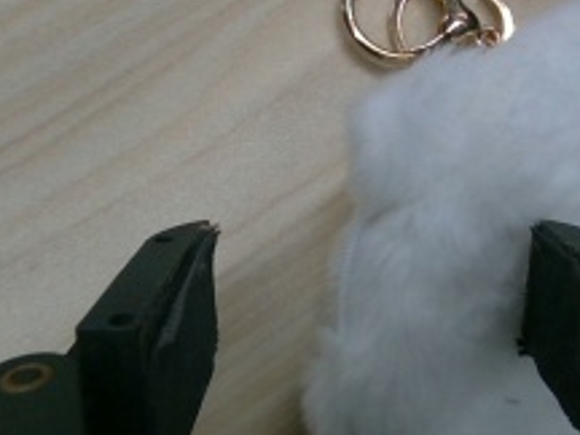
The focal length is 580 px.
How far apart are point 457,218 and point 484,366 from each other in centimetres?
2.6

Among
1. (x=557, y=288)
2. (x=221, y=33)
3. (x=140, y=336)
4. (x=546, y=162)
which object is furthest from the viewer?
(x=221, y=33)

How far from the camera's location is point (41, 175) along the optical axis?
12.7 centimetres

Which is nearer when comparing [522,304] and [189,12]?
[522,304]

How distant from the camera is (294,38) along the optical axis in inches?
5.36

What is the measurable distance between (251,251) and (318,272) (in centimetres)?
1.5

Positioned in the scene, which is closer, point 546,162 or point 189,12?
point 546,162

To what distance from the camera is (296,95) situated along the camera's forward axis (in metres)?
0.134

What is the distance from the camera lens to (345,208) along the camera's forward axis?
0.128m

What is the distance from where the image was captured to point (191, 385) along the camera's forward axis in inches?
3.27

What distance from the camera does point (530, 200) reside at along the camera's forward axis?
0.105 meters

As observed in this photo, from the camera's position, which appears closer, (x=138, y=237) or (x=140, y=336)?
(x=140, y=336)

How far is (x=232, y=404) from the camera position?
12.1 centimetres

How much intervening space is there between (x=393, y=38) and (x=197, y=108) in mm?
49

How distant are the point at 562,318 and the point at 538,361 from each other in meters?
0.012

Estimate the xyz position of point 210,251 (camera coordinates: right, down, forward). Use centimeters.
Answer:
(-1.3, 0.5, 9.6)

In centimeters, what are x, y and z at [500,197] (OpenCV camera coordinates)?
(3.9, -0.4, 10.4)

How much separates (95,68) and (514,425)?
0.113 metres

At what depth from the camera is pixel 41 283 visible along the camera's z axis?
0.405ft

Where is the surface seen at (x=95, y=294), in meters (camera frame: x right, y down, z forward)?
(-0.040, 0.016, 0.124)

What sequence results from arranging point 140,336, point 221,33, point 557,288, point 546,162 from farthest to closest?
point 221,33 > point 546,162 > point 557,288 > point 140,336

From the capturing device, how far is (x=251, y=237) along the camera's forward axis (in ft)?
0.418

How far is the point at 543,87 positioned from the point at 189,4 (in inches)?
3.26
